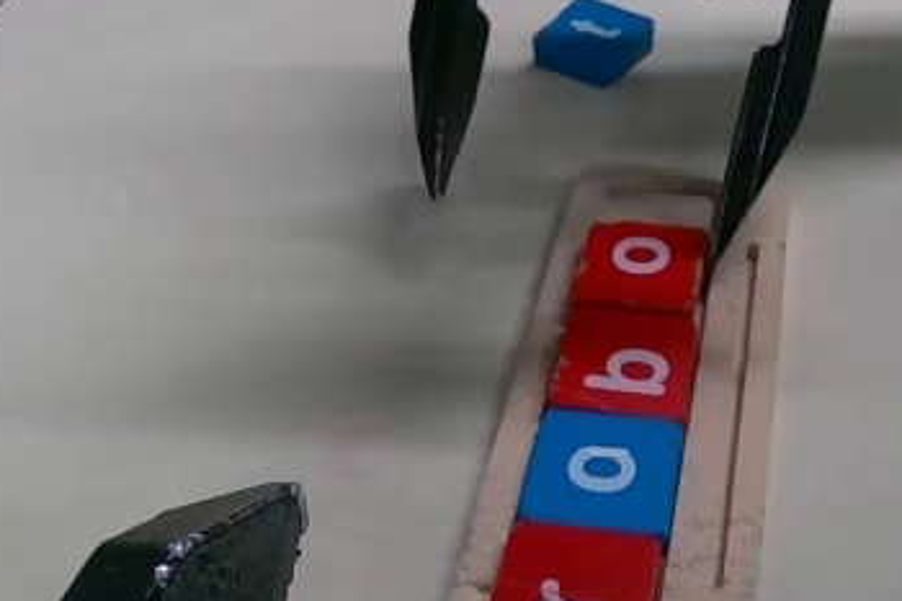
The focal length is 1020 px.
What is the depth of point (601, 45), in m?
0.32
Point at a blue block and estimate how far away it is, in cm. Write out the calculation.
Position in the image: (596, 42)
Edges: (547, 25), (642, 59)
Size in pixels = √((642 − 547)² + (59 − 25)²) = 101 px
True size ≈ 3.3 cm
Distance from the camera = focal length × true size ÷ size in pixels = 1020 × 3.3 ÷ 101 = 33.3 cm
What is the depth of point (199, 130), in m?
0.32
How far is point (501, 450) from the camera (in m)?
0.22
